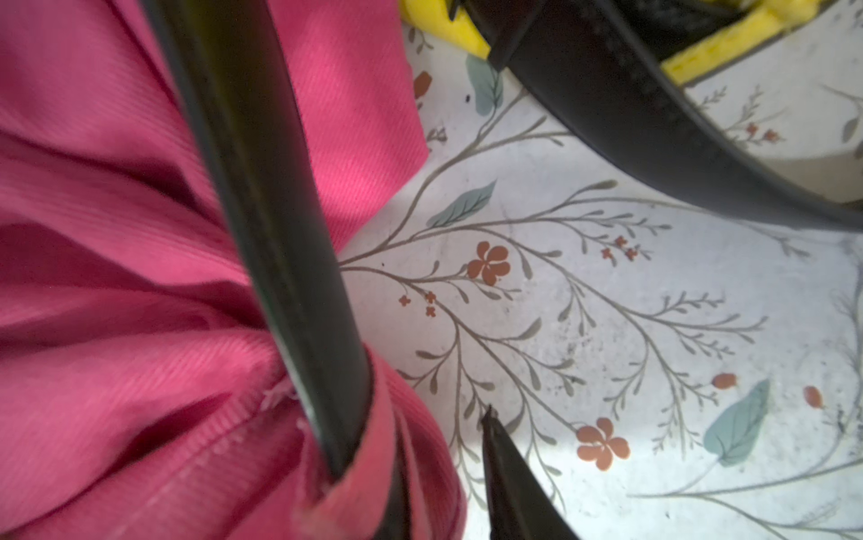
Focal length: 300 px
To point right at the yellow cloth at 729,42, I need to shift 0.072 m to the right and 0.100 m up.
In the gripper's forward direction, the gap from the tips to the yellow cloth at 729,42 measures 0.025 m.
